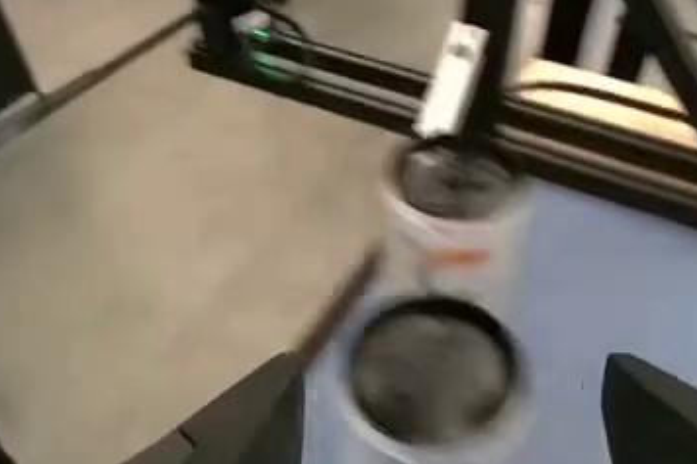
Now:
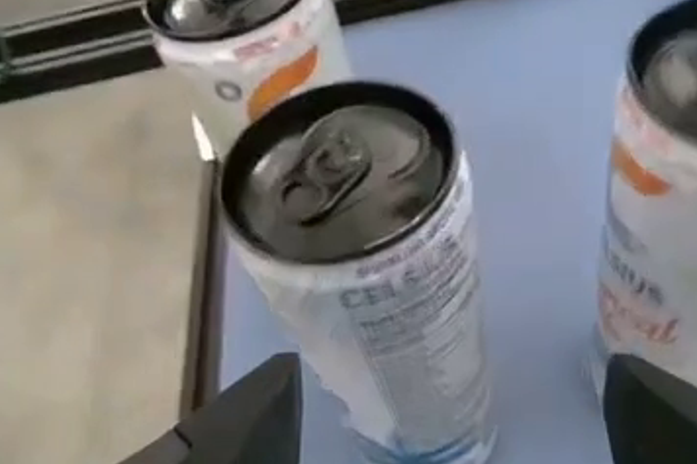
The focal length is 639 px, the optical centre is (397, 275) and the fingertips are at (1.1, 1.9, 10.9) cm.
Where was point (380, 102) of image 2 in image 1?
[489, 338]
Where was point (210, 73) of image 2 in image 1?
[401, 226]
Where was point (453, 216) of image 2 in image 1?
[485, 452]
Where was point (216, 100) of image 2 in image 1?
[398, 241]
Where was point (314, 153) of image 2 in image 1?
[427, 347]
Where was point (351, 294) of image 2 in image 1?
[388, 459]
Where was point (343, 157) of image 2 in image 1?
[442, 363]
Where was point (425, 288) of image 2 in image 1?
out of view
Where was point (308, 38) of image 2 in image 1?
[486, 240]
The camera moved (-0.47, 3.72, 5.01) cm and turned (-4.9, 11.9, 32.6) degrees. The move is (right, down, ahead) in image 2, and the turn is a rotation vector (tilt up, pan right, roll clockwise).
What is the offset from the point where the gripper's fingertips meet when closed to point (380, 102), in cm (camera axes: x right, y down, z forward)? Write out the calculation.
Same point in image 1: (489, 338)
Lens distortion: small
Without the rotation = (489, 338) rotated by (4.9, -11.9, -32.6) degrees = (367, 263)
Parallax in y = 263 − 102 = 161 px
Pixels from centre = 263 − 275 = -12 px
Depth = (focal length × move down − pixels from centre × move ahead) ÷ parallax = (639 × 3.72 − (-12) × 5.01) ÷ 161 = (2377.08 − (-60.12)) ÷ 161 = 2437.2 ÷ 161 = 15.1 cm
Right of the camera = (x − centre x) × depth ÷ focal length = (380 − 397) × 15.1 ÷ 639 = -0.4 cm
Down from the camera = (y − centre y) × depth ÷ focal length = (102 − 275) × 15.1 ÷ 639 = -4.1 cm
Offset = (right, down, depth) − fingertips = (-0.4, -4.1, 15.1) − (1.1, 1.9, 10.9) = (-1.5, -6.0, 4.2) cm
Between the fingers? no
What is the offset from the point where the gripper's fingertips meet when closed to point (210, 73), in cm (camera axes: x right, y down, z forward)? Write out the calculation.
Same point in image 1: (401, 226)
Lens distortion: small
Without the rotation = (401, 226) rotated by (4.9, -11.9, -32.6) degrees = (229, 215)
Parallax in y = 215 − 73 = 142 px
Pixels from centre = 215 − 275 = -60 px
Depth = (focal length × move down − pixels from centre × move ahead) ÷ parallax = (639 × 3.72 − (-60) × 5.01) ÷ 142 = (2377.08 − (-300.6)) ÷ 142 = 2677.68 ÷ 142 = 18.9 cm
Right of the camera = (x − centre x) × depth ÷ focal length = (210 − 397) × 18.9 ÷ 639 = -5.5 cm
Down from the camera = (y − centre y) × depth ÷ focal length = (73 − 275) × 18.9 ÷ 639 = -6.0 cm
Offset = (right, down, depth) − fingertips = (-5.5, -6.0, 18.9) − (1.1, 1.9, 10.9) = (-6.6, -7.9, 8.0) cm
Between the fingers? no
